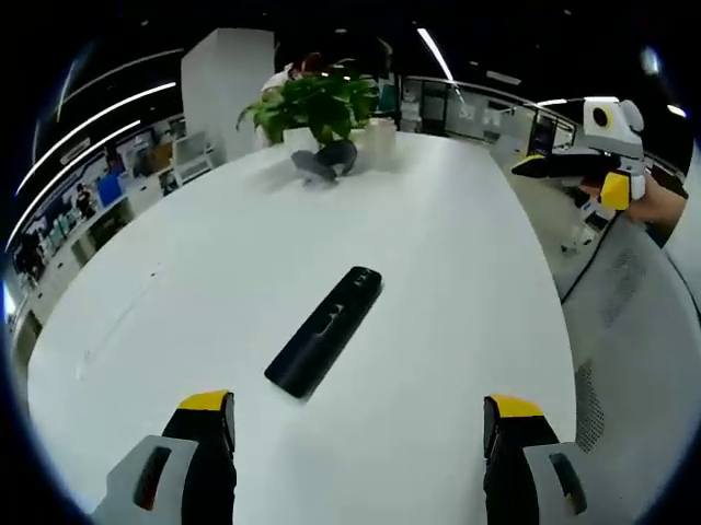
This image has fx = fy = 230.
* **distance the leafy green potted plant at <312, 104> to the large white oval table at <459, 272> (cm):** 49.2
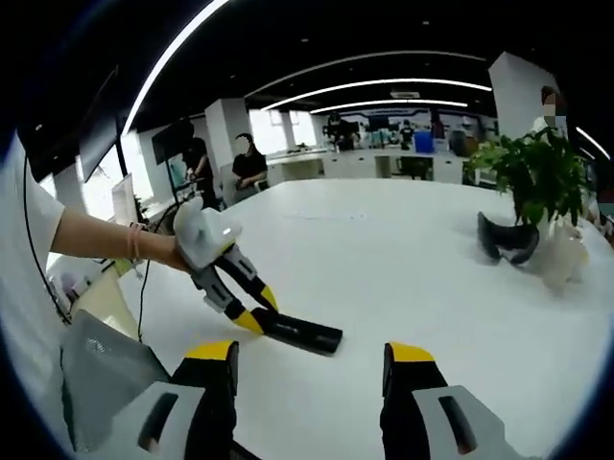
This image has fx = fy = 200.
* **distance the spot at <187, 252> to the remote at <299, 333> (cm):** 17.8
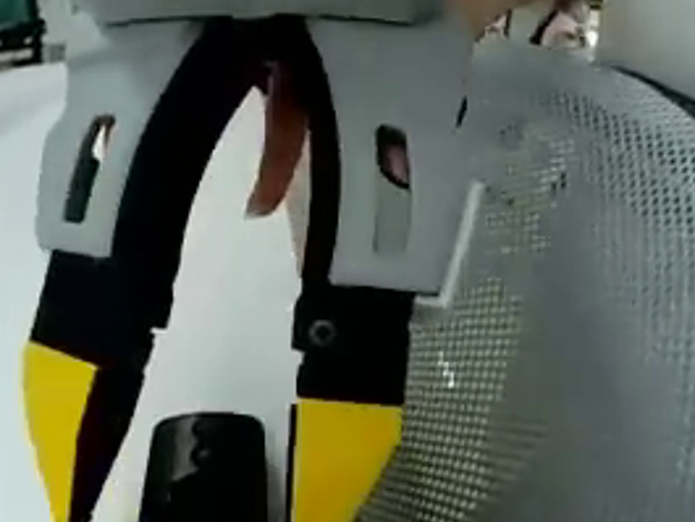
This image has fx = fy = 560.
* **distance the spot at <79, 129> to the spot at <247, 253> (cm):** 20.4
